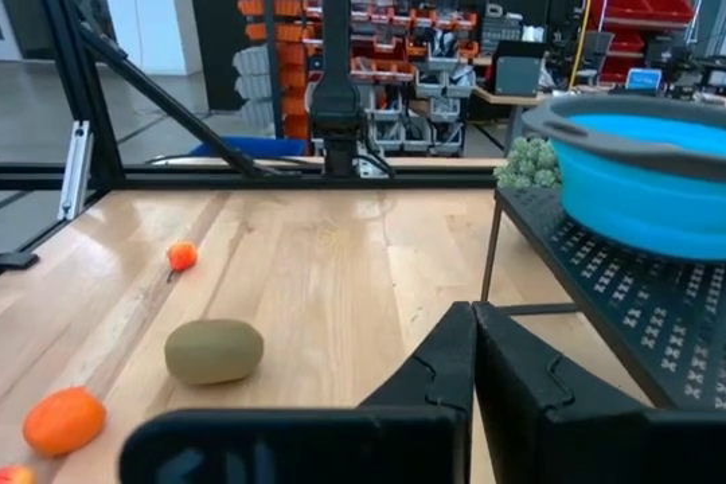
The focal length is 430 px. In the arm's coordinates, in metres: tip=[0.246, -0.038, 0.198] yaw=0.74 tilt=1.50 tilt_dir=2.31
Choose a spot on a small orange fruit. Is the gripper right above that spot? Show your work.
Small orange fruit: at (65, 421)
Where the gripper would land: below the image
Error right in the image ≈ -0.238 m
Error up in the image ≈ 0.113 m
Image right, in the arm's axes = (cos(yaw), sin(yaw)) = (cos(0.74), sin(0.74)) = (0.738, 0.674)
Image up, in the arm's axes = (-sin(yaw), cos(yaw)) = (-0.674, 0.738)
Move = error right × image right + error up × image up = -0.238 × (0.738, 0.674) + 0.113 × (-0.674, 0.738) = (-0.252, -0.077) m
New position = tip + move = (0.246, -0.038) + (-0.252, -0.077) = (-0.006, -0.115) m
Distance to move = √((-0.252)² + (-0.077)²) = 0.264 m
Lined up (within 0.02 m)? 0.264 ≥ 0.02, so no
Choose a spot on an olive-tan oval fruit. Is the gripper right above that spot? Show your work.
Olive-tan oval fruit: at (214, 347)
Where the gripper would land: below the image
Error right in the image ≈ -0.167 m
Error up in the image ≈ 0.175 m
Image right, in the arm's axes = (cos(yaw), sin(yaw)) = (cos(0.74), sin(0.74)) = (0.738, 0.674)
Image up, in the arm's axes = (-sin(yaw), cos(yaw)) = (-0.674, 0.738)
Move = error right × image right + error up × image up = -0.167 × (0.738, 0.674) + 0.175 × (-0.674, 0.738) = (-0.241, 0.017) m
New position = tip + move = (0.246, -0.038) + (-0.241, 0.017) = (0.005, -0.021) m
Distance to move = √((-0.241)² + 0.017²) = 0.242 m
Lined up (within 0.02 m)? 0.242 ≥ 0.02, so no
